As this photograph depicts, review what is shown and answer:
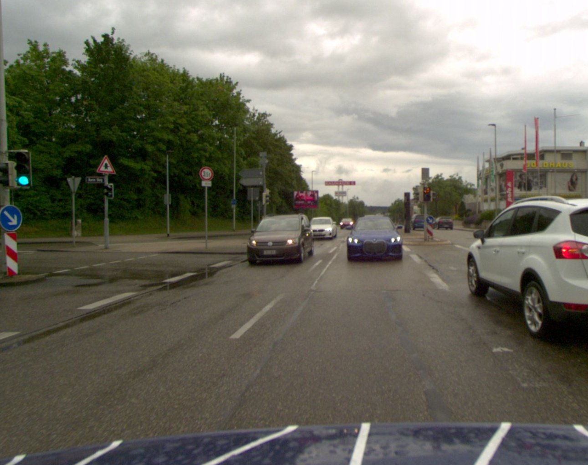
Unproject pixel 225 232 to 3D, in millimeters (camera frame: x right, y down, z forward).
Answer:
(-5749, -97, 39501)

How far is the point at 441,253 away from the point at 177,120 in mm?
28582

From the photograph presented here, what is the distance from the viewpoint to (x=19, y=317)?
815cm

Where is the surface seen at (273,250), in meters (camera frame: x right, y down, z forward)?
(-0.47, 0.55, 13.01)

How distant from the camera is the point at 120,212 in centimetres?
3679

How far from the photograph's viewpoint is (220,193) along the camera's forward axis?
1935 inches

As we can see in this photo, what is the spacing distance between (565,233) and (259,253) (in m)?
9.88

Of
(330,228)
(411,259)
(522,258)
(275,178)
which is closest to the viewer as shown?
(522,258)

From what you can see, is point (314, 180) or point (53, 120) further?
point (314, 180)

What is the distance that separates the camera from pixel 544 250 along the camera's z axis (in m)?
4.28

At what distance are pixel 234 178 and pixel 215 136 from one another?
11.0 m

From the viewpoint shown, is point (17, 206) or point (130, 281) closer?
point (130, 281)

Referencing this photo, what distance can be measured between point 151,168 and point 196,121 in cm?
682

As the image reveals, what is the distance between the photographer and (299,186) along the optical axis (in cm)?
7398

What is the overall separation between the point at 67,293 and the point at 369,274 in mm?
7071

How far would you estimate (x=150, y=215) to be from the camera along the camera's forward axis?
39718 millimetres

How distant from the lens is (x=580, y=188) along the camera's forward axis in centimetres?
6049

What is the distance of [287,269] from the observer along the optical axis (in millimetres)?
12864

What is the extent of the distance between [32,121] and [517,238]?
34.4m

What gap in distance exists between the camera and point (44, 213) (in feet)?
107

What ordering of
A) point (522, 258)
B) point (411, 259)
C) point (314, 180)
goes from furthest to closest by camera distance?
1. point (314, 180)
2. point (411, 259)
3. point (522, 258)

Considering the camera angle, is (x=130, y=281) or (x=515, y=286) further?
(x=130, y=281)

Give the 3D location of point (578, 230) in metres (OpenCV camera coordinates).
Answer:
(3.07, -0.01, 3.99)
